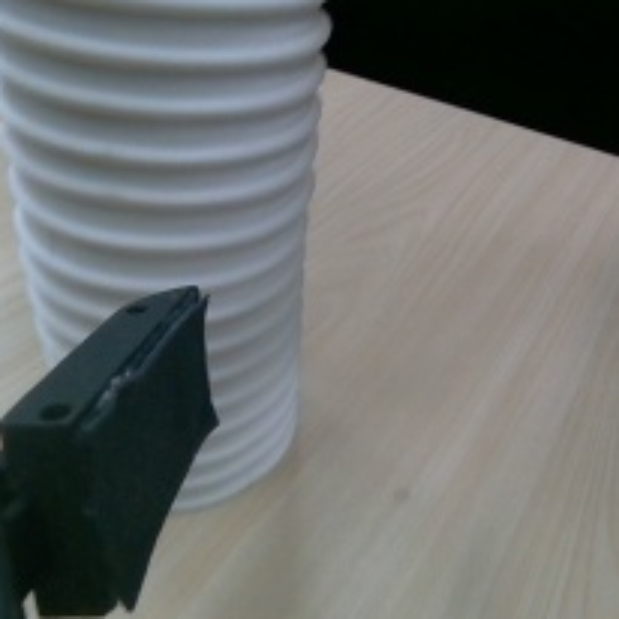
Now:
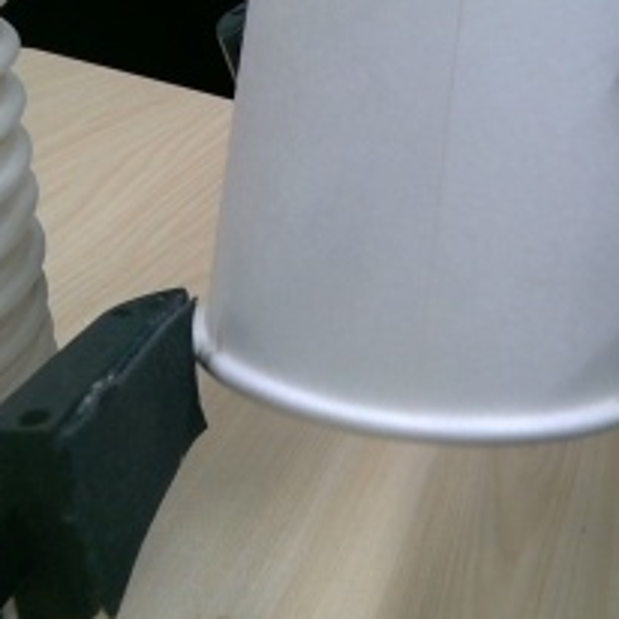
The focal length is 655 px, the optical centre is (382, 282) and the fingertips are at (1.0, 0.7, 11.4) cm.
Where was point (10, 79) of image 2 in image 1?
[314, 100]
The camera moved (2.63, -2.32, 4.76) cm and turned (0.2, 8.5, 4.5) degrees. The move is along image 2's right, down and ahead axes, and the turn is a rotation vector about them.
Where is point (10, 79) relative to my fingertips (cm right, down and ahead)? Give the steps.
Match in image 1: (314, 100)
Lens distortion: small
With the camera's turn undone = (314, 100) rotated by (-0.2, -8.5, -4.5) degrees = (199, 107)
Shift in x = 199 - 10 = 189 px
Pixels from centre = 199 - 382 = -183 px
Depth = (focal length * move right - pixels from centre * move ahead) / shift = (655 * 2.63 - (-183) * 4.76) / 189 = (1722.65 - (-871.08)) / 189 = 2593.73 / 189 = 13.7 cm
Right of the camera = (x - centre x) * depth / focal length = (10 - 382) * 13.7 / 655 = -7.8 cm
Down from the camera = (y - centre y) * depth / focal length = (79 - 282) * 13.7 / 655 = -4.2 cm
From the fingertips = (right, down, depth) - fingertips = (-7.8, -4.2, 13.7) - (1.0, 0.7, 11.4) = (-8.8, -4.9, 2.3) cm
Is that point where the fingertips would close? no
